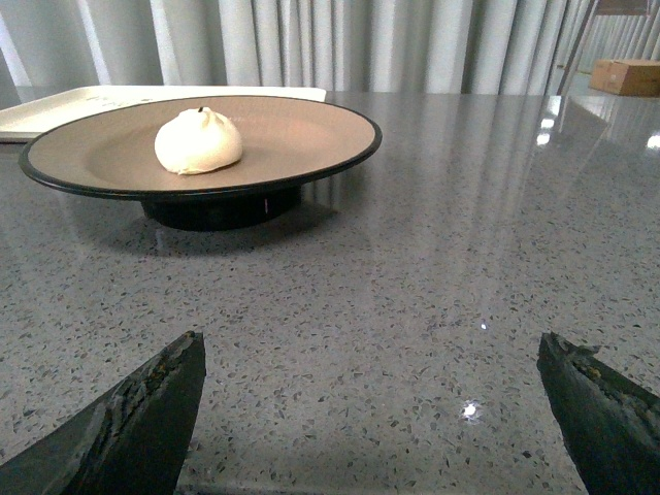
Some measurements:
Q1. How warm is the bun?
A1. I can't tell the bun's temperature from the photo.

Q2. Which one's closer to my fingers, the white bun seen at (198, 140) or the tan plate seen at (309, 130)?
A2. the white bun

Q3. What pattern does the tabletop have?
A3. Fine speckles

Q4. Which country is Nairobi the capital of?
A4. Kenya

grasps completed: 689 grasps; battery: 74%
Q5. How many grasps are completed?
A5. 689 grasps

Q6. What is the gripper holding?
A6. The gripper isn't holding anything.

